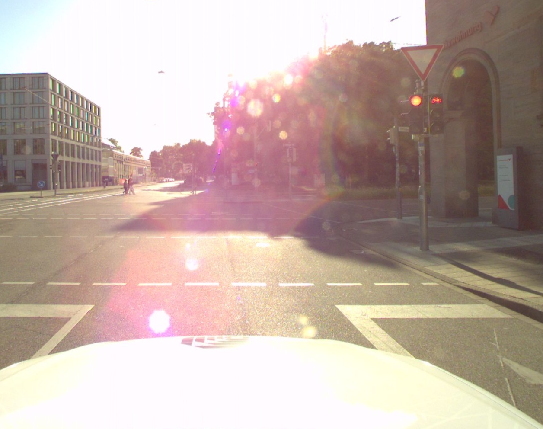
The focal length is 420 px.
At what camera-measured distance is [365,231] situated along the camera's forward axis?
40.3 feet

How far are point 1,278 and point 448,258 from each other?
7741 mm

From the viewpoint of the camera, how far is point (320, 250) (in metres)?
9.59

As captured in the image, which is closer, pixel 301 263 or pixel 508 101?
pixel 301 263

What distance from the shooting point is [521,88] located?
1090 centimetres

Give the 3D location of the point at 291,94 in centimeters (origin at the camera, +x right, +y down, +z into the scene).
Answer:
(172, -1236, 4363)

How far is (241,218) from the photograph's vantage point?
16.6 metres

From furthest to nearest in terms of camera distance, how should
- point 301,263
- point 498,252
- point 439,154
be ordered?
point 439,154
point 498,252
point 301,263

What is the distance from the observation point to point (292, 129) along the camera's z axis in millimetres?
43078

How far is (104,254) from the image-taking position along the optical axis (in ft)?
27.5

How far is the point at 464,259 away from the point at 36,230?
11.1 m

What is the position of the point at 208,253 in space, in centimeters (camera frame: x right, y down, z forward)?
(-140, 80, 883)

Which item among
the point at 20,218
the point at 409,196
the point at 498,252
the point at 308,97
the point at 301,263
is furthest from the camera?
the point at 308,97

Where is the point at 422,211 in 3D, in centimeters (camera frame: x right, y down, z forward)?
(601, -18, 1856)

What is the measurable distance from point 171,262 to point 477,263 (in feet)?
17.3

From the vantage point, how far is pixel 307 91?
42.2m

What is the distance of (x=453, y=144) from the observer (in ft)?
47.4

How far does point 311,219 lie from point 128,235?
24.2 ft

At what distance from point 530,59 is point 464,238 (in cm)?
444

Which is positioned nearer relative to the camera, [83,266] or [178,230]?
[83,266]

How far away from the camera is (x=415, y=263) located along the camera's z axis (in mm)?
8163

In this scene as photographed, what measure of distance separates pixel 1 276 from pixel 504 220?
1110 centimetres

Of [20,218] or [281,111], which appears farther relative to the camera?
[281,111]
